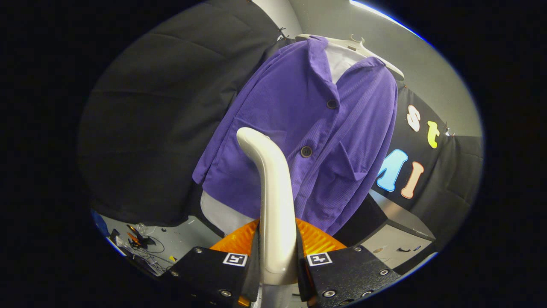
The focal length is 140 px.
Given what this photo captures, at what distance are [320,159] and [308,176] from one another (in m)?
0.041

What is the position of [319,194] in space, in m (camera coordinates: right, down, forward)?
(0.082, 0.081, 0.265)

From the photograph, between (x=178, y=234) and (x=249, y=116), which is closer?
(x=249, y=116)

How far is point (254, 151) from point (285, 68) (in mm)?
257

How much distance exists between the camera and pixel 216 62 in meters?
0.568

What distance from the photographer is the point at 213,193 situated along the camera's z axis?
301 mm

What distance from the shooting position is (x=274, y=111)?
10.94 inches

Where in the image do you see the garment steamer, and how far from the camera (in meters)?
[273, 192], 0.125 meters

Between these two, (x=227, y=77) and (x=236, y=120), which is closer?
(x=236, y=120)

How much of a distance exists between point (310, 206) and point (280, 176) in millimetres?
174

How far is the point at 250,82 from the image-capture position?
29.2 cm

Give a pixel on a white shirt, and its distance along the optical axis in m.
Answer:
[342, 62], 0.254 m

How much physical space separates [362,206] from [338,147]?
0.916ft

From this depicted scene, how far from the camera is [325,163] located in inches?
9.69

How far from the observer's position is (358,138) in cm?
24.7

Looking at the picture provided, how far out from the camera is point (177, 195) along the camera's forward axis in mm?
788

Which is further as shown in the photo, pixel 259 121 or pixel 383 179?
pixel 383 179

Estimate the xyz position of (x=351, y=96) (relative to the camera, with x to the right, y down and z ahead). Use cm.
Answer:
(15.6, -15.2, 23.9)

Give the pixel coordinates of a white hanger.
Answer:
(359, 45)

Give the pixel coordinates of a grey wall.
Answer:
(410, 64)

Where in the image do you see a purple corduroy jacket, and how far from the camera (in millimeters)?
[299, 141], 261 millimeters

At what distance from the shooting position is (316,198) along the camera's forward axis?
0.267 m
